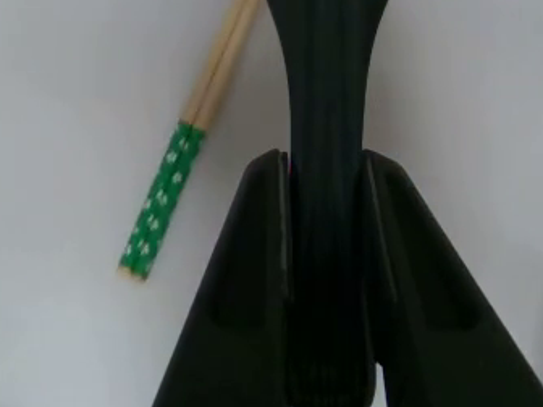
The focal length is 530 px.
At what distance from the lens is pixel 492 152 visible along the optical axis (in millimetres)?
248

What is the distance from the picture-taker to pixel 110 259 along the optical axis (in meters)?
0.24

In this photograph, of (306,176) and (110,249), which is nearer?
(306,176)

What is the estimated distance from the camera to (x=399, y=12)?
0.24 metres

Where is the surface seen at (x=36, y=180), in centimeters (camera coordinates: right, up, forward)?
(-10.8, 1.1, 24.6)

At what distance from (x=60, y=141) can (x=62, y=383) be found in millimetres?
111

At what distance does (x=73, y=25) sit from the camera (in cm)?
24.7

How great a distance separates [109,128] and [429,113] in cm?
15.1

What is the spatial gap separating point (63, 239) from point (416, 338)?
7.90 inches

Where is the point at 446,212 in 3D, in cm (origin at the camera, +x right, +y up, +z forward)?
(8.3, -0.4, 24.8)

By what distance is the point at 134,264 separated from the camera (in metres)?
0.24

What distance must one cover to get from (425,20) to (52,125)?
7.19 inches

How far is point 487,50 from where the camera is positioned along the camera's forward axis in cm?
24.7

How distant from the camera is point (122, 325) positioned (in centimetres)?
24.3

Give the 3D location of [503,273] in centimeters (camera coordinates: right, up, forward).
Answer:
(11.1, -3.3, 25.0)

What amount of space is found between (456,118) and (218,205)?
0.12 meters

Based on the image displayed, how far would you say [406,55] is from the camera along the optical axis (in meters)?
0.24

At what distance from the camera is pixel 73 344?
243 millimetres

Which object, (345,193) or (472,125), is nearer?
(345,193)

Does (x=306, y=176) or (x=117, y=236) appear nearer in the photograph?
(x=306, y=176)

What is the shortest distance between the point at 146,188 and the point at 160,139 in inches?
0.93
